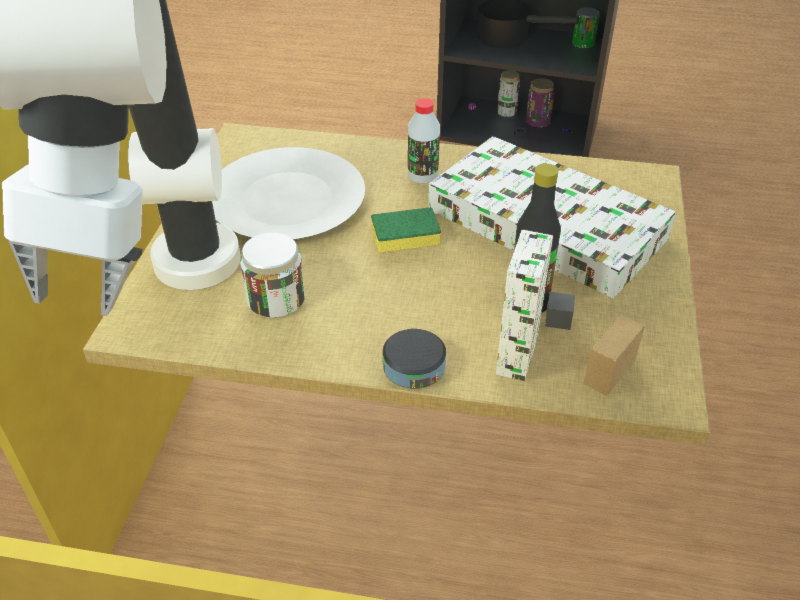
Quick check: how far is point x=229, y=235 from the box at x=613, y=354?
About 0.60 meters
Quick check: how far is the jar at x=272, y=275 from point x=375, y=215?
About 0.25 meters
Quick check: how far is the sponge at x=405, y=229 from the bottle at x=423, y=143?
About 0.18 meters
